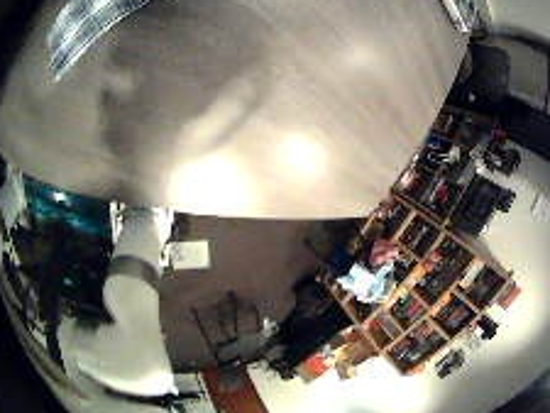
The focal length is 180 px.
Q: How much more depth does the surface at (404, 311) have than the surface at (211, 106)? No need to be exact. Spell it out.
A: One hundred twenty-nine centimetres.
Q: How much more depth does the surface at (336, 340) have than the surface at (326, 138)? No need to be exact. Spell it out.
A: One hundred sixty centimetres.
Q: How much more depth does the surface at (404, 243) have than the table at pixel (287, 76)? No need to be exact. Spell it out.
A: One hundred forty-six centimetres.
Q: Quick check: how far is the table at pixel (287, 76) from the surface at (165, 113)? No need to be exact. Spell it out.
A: Eighteen centimetres.
